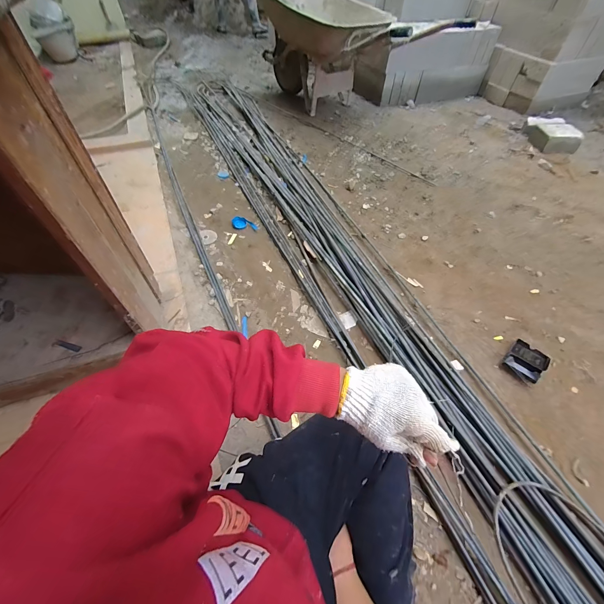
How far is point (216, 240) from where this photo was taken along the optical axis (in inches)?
41.90

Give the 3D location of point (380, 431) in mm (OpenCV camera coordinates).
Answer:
(83, 137, 299)

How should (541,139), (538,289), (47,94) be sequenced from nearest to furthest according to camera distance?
(47,94), (538,289), (541,139)

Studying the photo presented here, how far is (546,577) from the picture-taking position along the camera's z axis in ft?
1.73

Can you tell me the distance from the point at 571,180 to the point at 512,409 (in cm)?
148.0

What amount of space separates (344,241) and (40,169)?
0.90 metres

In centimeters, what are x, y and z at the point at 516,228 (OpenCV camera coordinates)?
(93.5, -31.9, 123.6)

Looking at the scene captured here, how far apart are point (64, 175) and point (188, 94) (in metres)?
1.93

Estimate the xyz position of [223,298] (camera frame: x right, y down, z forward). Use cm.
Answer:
(-24.9, -1.0, 89.9)

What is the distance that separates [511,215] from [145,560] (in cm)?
161.8

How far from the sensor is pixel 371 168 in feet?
4.89

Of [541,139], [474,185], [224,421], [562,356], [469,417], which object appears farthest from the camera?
[541,139]

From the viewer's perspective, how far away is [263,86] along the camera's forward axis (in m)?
2.10

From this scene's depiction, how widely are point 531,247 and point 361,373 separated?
1247 mm

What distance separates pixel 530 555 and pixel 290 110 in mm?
2278

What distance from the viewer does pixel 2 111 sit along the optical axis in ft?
1.06

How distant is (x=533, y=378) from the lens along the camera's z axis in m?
0.77

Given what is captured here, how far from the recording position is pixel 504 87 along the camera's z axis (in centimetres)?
203.0

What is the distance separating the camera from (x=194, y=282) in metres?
0.92

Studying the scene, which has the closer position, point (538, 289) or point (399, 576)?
point (399, 576)

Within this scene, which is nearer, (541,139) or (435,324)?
(435,324)

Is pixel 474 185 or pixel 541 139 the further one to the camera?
pixel 541 139

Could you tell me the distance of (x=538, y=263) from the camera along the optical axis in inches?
43.55
